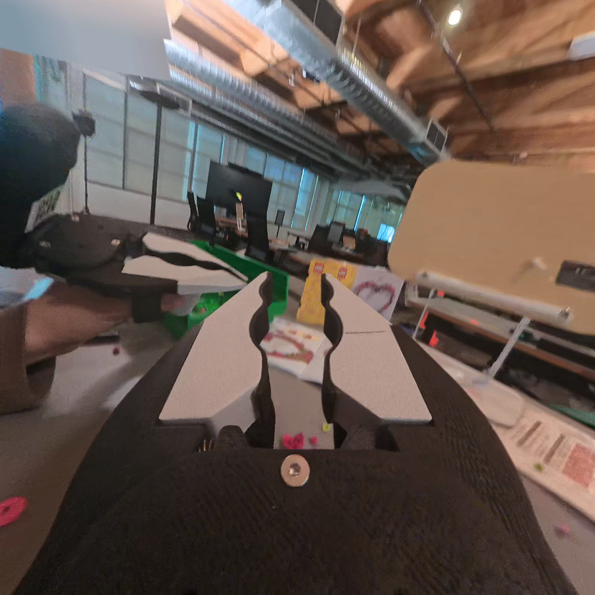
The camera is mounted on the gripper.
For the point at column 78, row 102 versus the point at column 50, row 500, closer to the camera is the point at column 50, row 500.
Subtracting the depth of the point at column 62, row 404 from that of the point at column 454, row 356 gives 2.62 meters.
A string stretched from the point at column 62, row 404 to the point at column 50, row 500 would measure 0.09 meters.
